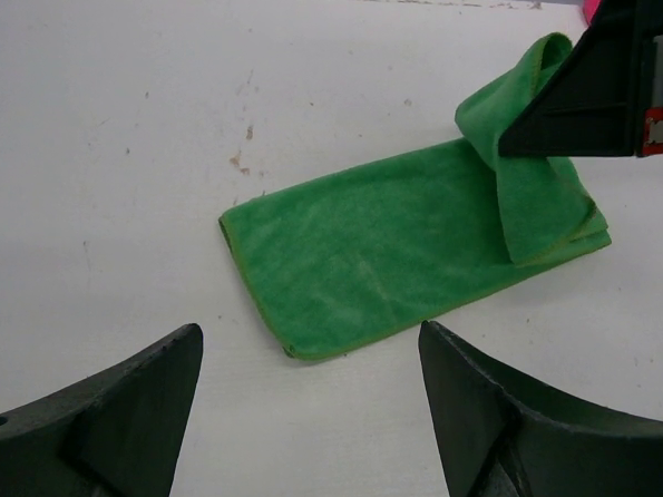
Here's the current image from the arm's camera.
Compute the depth of the green towel at (396,255) in camera coordinates. Use cm.

37.0

Compute the depth of the surface at (165,471) in camera coordinates. Use cm.

11.2

Compute the depth of the surface at (198,460) in camera coordinates. Use cm.

29.7

Compute the depth of the surface at (60,279) in camera coordinates. Use cm.

33.2

Compute the depth of the surface at (409,142) in camera coordinates. Use cm.

42.3

Compute the depth of the surface at (427,312) in camera coordinates. Use cm.

35.4

